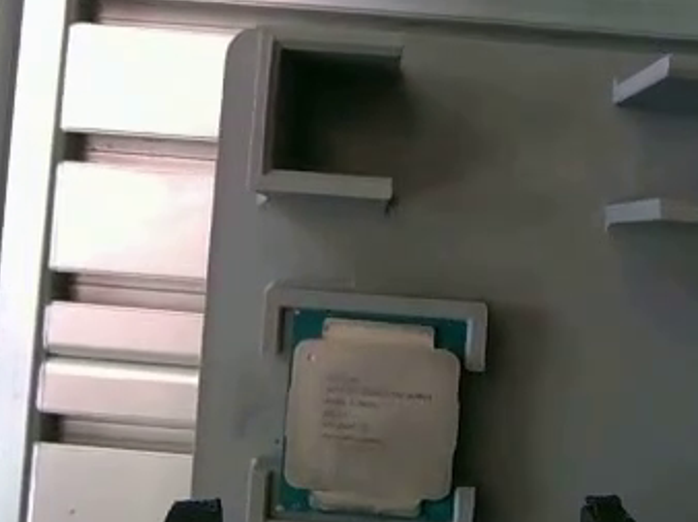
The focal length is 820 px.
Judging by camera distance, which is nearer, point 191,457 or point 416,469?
point 416,469

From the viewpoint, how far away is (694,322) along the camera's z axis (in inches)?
8.86

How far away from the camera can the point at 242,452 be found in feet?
0.74

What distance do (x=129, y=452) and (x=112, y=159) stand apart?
0.273 ft

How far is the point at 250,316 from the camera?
22.5cm

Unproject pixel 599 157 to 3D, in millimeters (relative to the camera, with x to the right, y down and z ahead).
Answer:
(69, -28, 224)

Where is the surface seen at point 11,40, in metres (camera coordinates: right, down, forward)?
(-0.098, -0.064, 0.233)

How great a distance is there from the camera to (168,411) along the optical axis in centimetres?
23.4

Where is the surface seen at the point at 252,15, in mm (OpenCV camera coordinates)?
(-28, -71, 231)

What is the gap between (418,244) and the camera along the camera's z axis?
22.5 centimetres

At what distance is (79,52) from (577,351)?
16.3 cm

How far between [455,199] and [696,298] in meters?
0.07

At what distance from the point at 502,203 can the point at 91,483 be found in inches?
5.48

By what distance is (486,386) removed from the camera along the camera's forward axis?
8.89 inches

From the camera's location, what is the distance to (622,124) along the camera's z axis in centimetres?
22.4

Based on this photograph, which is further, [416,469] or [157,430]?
[157,430]

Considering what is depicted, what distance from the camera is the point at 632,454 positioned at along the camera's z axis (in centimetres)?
22.6

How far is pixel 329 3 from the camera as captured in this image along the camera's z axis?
23.0 cm

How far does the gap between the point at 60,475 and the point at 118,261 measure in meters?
0.06
